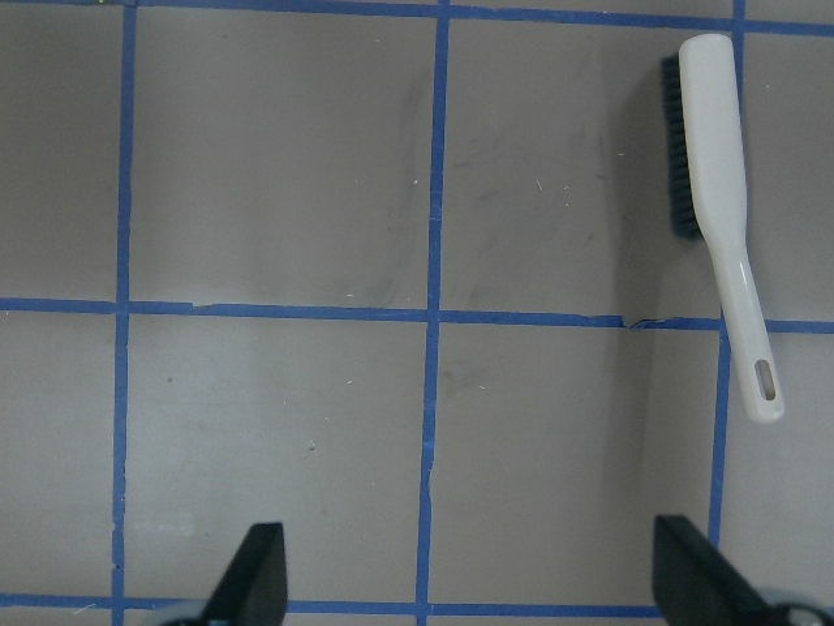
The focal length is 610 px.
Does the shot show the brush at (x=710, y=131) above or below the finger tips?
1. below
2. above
2
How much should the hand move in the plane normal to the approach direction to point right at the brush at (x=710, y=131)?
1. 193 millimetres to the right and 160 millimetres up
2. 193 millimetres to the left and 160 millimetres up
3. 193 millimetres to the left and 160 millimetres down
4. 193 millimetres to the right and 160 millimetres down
1
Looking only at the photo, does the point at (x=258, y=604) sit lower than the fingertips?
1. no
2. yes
2
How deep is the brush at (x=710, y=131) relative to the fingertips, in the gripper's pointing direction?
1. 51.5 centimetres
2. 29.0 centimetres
2
